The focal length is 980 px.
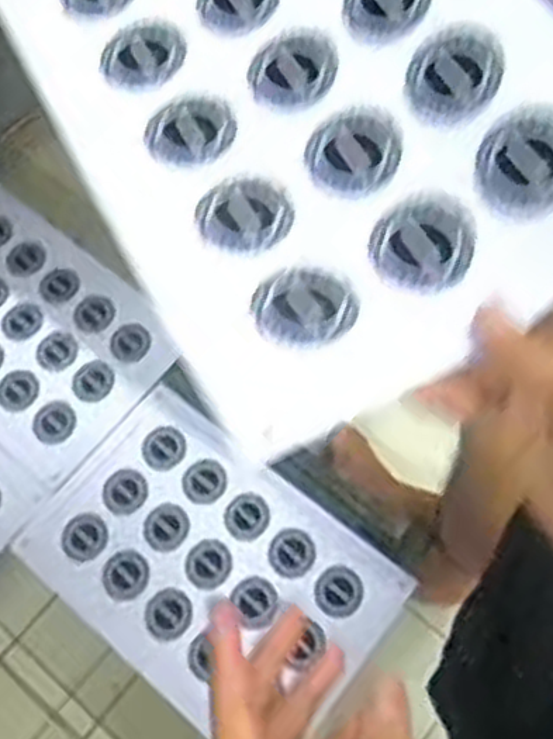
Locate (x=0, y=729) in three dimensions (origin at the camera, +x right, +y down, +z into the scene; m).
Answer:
(-0.265, 0.339, 1.024)

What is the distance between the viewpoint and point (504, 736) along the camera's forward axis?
1.878 feet

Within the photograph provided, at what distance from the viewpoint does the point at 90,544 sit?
0.988 meters

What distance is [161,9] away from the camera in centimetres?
48.0

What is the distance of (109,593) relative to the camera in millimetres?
969

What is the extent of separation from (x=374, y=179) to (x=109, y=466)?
0.654m

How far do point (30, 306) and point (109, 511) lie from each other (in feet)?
0.819

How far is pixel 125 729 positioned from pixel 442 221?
0.756 m

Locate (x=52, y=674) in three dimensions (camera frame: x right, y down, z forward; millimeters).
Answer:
(-216, 288, 1019)

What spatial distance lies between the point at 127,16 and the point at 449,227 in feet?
0.692

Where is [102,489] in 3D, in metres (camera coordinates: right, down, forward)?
(-0.172, 0.113, 1.007)

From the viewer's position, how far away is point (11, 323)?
3.574 feet

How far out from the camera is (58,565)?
38.72 inches

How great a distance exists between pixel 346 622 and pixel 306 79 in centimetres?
61.6

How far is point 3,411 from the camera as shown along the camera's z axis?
104.7 centimetres

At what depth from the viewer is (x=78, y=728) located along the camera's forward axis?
40.06 inches

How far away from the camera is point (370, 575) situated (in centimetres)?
94.4
